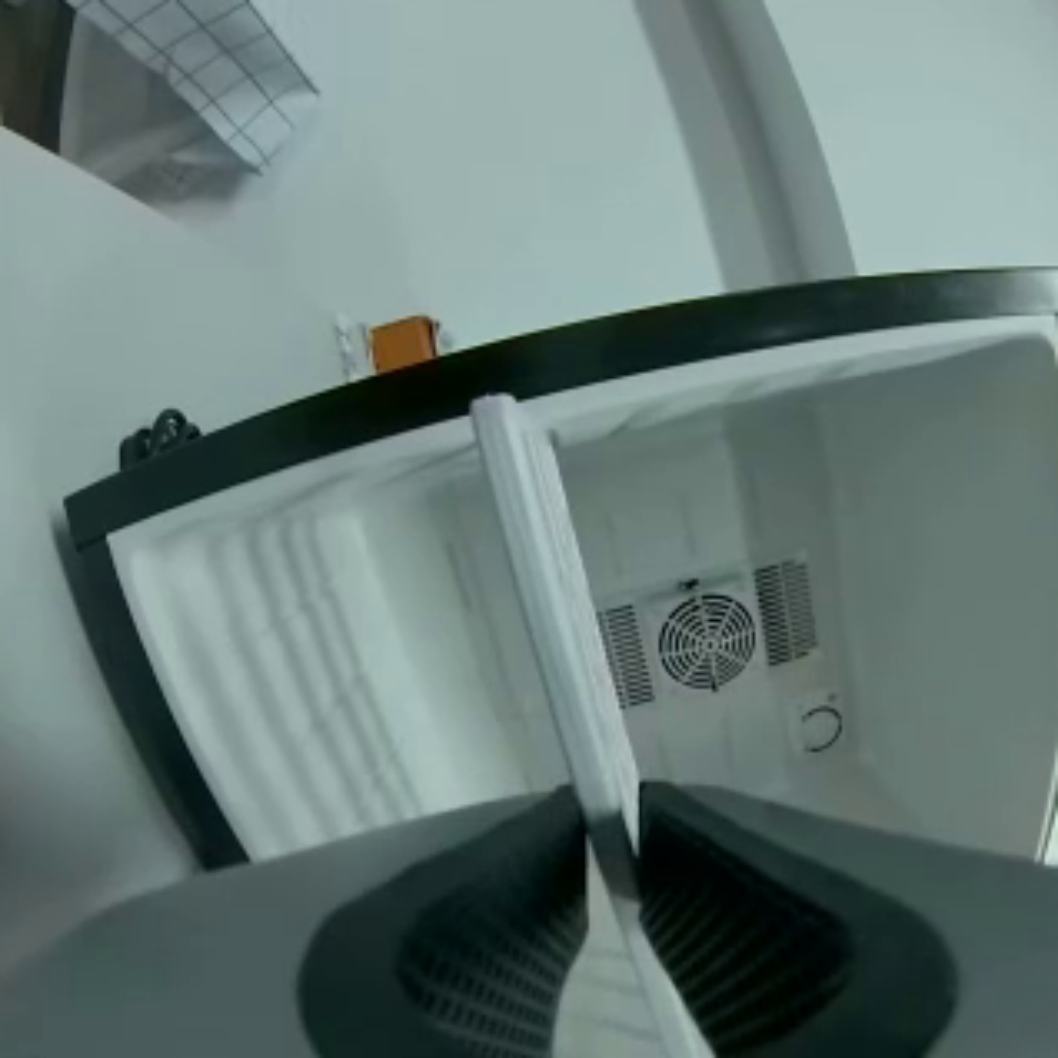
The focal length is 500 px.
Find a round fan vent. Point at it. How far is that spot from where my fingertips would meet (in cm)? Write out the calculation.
Where the fingertips would meet: at (638, 773), depth ≈ 11.0 cm
Round fan vent: at (710, 633), depth ≈ 40.6 cm
Ahead = object depth − fingertip depth = 40.6 − 11.0 = 29.6 cm
Right of the fingertips ≈ 7.9 cm
Down from the fingertips ≈ 2.3 cm
Straight-line distance = √(ahead² + right² + down²) = √(29.6² + 7.9² + 2.3²) = 30.7 cm
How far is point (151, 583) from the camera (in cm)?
15.6
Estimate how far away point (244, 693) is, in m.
0.192
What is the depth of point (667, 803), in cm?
9.5
